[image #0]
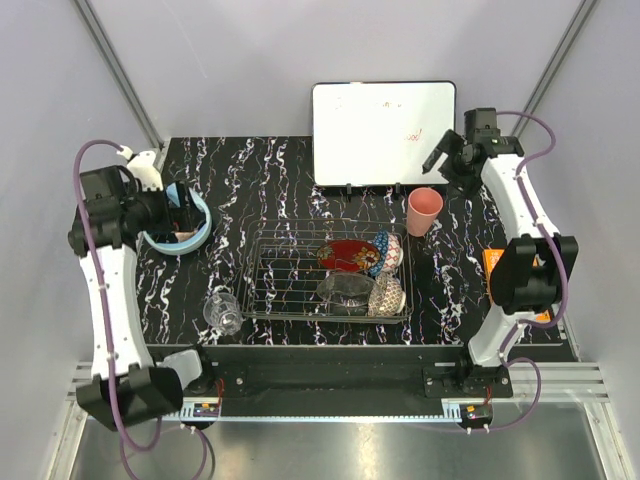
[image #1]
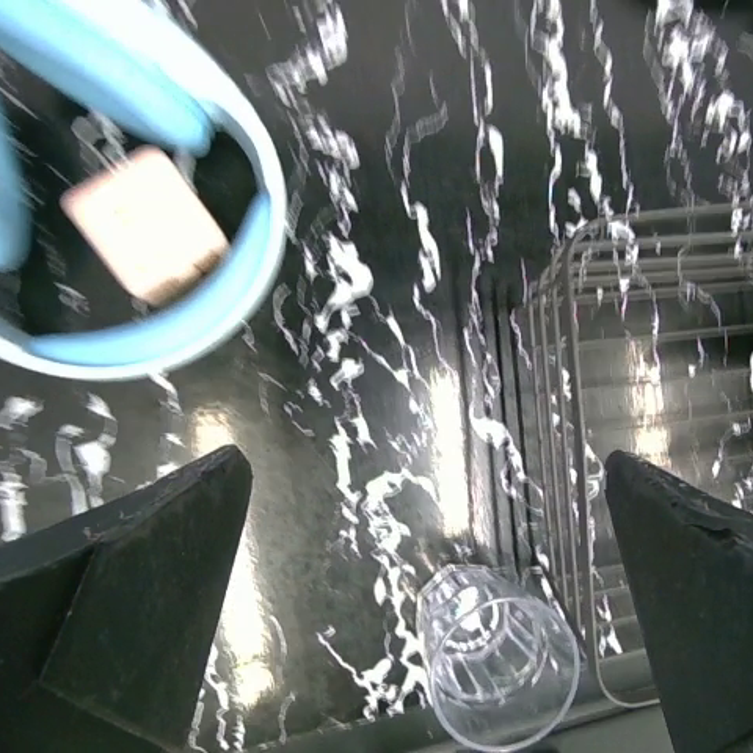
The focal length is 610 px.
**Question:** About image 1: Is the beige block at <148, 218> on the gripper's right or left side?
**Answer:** left

